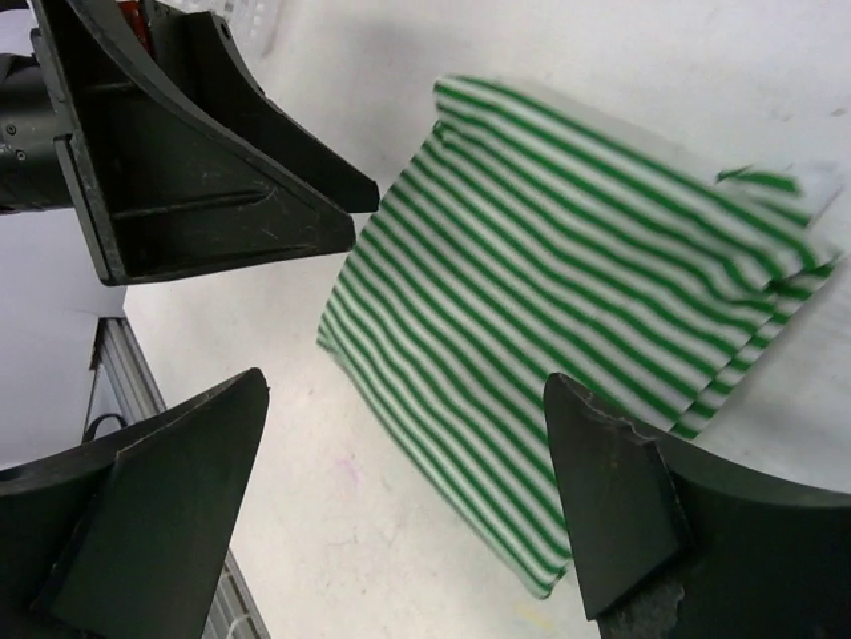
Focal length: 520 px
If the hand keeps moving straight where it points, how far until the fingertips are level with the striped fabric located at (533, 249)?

10.2 centimeters

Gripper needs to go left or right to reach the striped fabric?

right

